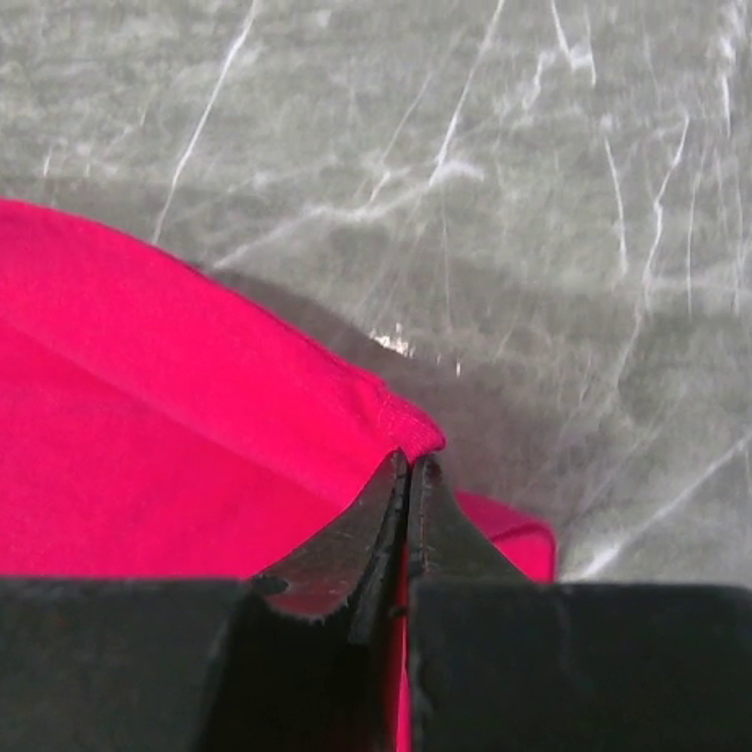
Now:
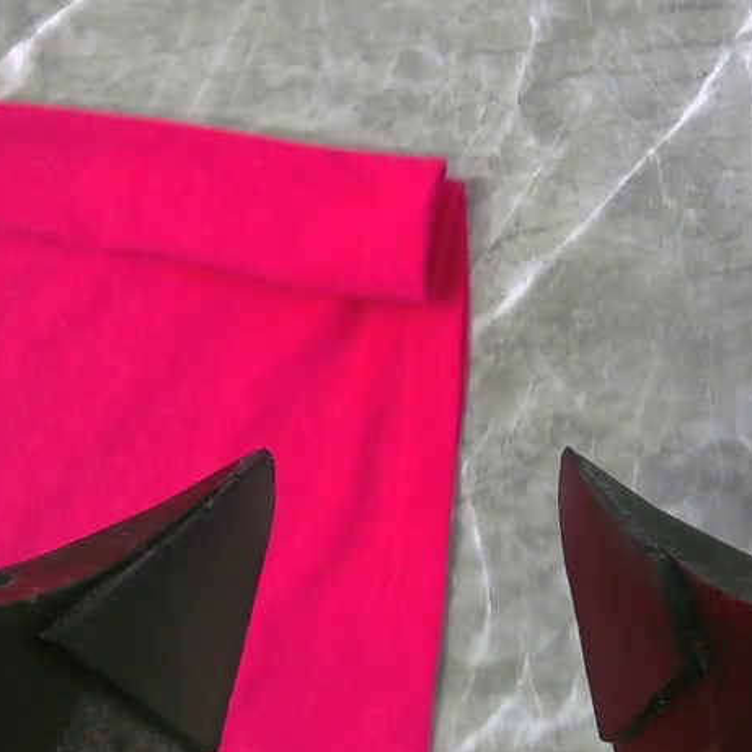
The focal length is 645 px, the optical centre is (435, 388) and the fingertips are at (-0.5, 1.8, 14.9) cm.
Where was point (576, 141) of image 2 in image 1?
[670, 426]
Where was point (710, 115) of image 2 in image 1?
out of view
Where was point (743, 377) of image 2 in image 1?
out of view
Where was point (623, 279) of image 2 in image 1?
[706, 559]
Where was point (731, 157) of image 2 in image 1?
out of view
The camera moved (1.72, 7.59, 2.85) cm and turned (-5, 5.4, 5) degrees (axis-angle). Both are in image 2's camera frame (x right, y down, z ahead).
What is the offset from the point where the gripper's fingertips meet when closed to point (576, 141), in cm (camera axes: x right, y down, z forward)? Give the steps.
Match in image 1: (670, 426)
Lens distortion: small
Corrected for the turn = (670, 426) rotated by (5, -5.4, -5) degrees = (603, 352)
Parallax in y = 352 - 141 = 211 px
Pixels from centre = 352 - 388 = -36 px
Depth = (focal length * move down - pixels from centre * move ahead) / parallax = (645 * 7.59 - (-36) * 2.85) / 211 = (4895.55 - (-102.6)) / 211 = 4998.15 / 211 = 23.7 cm
Right of the camera = (x - centre x) * depth / focal length = (576 - 435) * 23.7 / 645 = 5.2 cm
Down from the camera = (y - centre y) * depth / focal length = (141 - 388) * 23.7 / 645 = -9.1 cm
From the fingertips = (right, down, depth) - fingertips = (5.2, -9.1, 23.7) - (-0.5, 1.8, 14.9) = (5.7, -10.9, 8.8) cm
Would the fingertips close on that exact spot? no
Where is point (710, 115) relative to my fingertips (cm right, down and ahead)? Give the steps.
Match in image 1: out of view, so can't triangulate
Estimated depth: about 22.8 cm
Right of the camera: about 9.8 cm
Down from the camera: about -9.8 cm
From the fingertips = (right, down, depth) - fingertips = (9.8, -9.8, 22.8) - (-0.5, 1.8, 14.9) = (10.3, -11.6, 7.9) cm
Would the fingertips close on that exact spot? no
